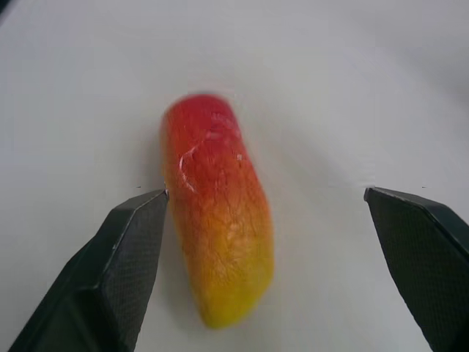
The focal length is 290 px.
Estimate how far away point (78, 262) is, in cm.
6.0
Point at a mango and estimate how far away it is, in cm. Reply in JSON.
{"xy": [217, 220], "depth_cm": 13.0}
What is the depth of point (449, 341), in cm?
6.3
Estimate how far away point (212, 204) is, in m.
0.133
